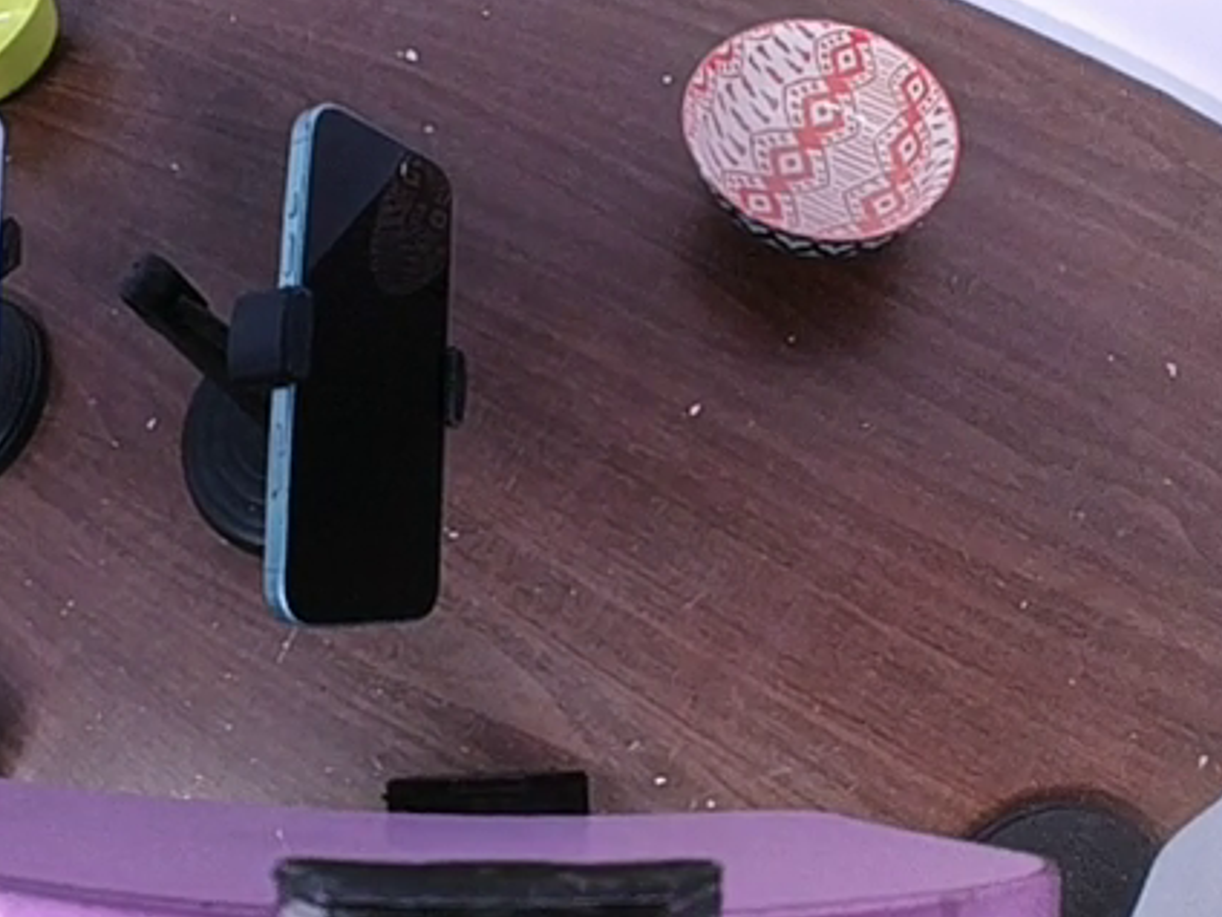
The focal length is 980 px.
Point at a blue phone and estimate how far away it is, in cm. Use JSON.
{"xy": [358, 431], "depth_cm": 27.1}
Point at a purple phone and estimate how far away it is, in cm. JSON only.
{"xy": [119, 892], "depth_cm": 6.4}
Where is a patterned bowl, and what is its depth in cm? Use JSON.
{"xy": [819, 128], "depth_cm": 42.0}
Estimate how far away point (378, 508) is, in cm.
27.8
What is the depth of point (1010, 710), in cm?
33.7
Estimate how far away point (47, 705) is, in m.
0.414
